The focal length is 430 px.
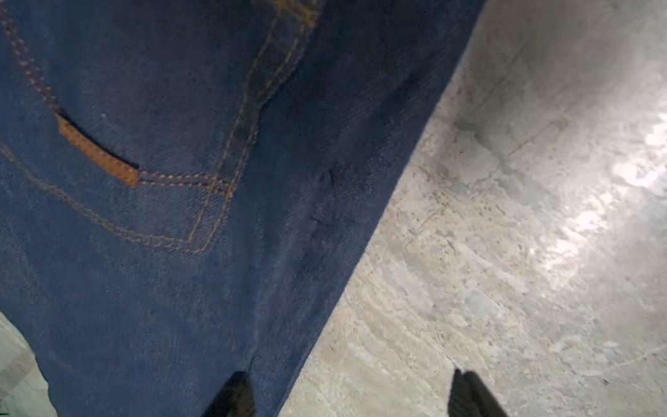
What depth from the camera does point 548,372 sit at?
14.6cm

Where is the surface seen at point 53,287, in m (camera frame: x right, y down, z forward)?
(-0.166, 0.042, 0.264)

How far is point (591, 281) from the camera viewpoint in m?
0.117

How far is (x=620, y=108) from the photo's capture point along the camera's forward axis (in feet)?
0.289

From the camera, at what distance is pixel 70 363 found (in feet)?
1.132

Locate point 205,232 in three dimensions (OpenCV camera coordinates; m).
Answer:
(-0.047, 0.007, 0.162)

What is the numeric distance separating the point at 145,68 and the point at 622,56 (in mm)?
119

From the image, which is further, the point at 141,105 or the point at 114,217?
the point at 114,217

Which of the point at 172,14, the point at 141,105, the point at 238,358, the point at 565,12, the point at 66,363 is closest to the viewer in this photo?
the point at 565,12

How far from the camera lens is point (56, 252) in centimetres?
22.7

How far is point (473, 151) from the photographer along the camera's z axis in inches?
4.25

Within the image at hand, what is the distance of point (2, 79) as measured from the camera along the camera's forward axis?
14.7cm

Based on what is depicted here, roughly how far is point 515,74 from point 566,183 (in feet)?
0.097

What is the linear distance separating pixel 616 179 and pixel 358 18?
68 mm

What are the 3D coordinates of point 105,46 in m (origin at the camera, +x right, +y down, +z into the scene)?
(-0.066, -0.044, 0.121)

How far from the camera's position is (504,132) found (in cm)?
10.2

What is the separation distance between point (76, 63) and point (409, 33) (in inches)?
4.05

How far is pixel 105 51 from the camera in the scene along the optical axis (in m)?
0.121

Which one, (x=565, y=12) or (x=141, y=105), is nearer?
(x=565, y=12)

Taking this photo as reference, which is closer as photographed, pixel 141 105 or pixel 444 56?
pixel 444 56

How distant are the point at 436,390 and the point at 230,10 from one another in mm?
152

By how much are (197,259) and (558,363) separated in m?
0.133

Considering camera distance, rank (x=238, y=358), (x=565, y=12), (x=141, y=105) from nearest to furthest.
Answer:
(x=565, y=12) → (x=141, y=105) → (x=238, y=358)
